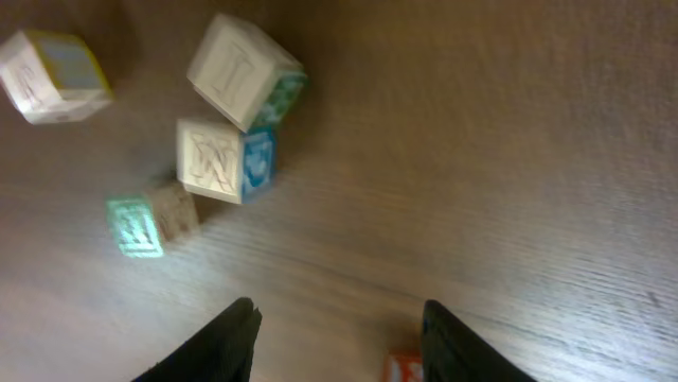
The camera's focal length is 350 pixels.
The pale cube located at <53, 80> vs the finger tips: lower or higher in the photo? In the photo, the pale cube located at <53, 80> appears higher than the finger tips.
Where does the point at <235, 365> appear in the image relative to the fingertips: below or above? The point at <235, 365> appears below the fingertips in the image.
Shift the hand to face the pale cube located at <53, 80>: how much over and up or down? Correction is 5.4 in to the left and 2.0 in up.
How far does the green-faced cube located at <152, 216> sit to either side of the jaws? Best guess: 3.6 in to the left.
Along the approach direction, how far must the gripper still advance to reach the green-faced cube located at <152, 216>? 3.0 in forward.
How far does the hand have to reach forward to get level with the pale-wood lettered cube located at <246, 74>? Approx. 2.7 in.
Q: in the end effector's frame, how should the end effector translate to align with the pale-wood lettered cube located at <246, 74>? Move 1.4 in to the left and 2.2 in up to align with the pale-wood lettered cube located at <246, 74>.
